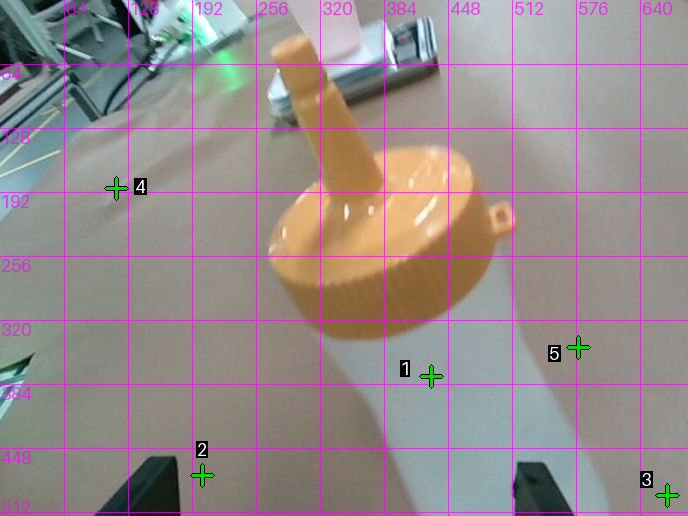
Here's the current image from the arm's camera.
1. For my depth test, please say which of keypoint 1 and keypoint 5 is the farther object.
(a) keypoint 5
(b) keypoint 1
a
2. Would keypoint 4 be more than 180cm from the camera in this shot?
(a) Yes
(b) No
b
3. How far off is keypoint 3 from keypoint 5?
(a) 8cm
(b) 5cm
a
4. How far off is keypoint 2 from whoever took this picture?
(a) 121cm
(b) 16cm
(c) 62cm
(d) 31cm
d
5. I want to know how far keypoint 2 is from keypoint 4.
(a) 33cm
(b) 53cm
b
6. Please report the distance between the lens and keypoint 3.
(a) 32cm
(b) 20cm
b
